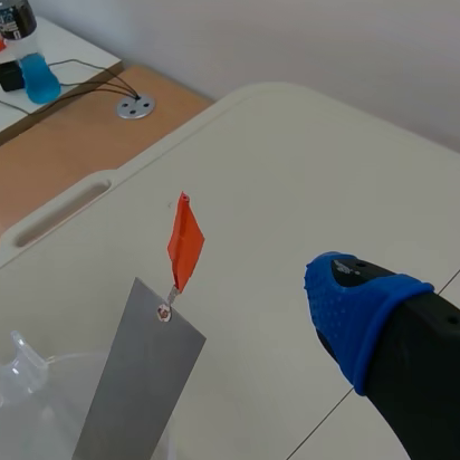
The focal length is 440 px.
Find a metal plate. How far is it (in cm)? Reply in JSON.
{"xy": [153, 356], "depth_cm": 18.2}
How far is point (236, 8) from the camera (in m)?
0.63
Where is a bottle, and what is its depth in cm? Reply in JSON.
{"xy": [11, 10], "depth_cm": 73.2}
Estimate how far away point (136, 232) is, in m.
0.36
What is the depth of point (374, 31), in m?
0.50
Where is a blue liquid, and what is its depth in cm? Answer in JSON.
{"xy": [41, 83], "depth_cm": 86.2}
